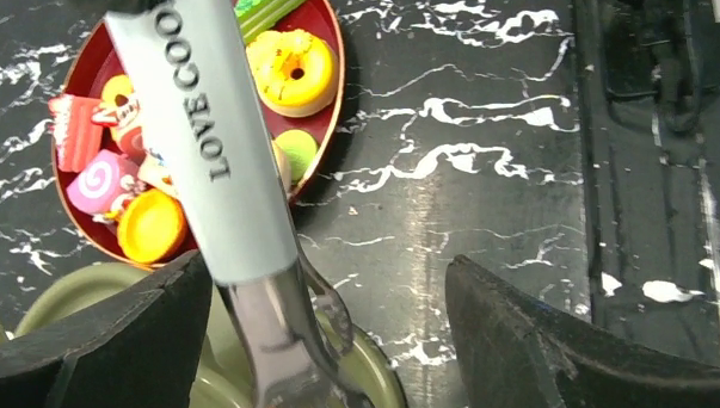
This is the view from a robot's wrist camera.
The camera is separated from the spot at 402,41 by 17 inches.
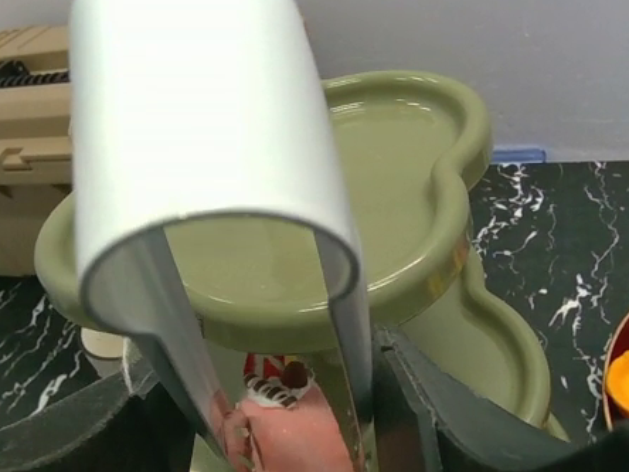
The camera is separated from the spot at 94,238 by 3 inches.
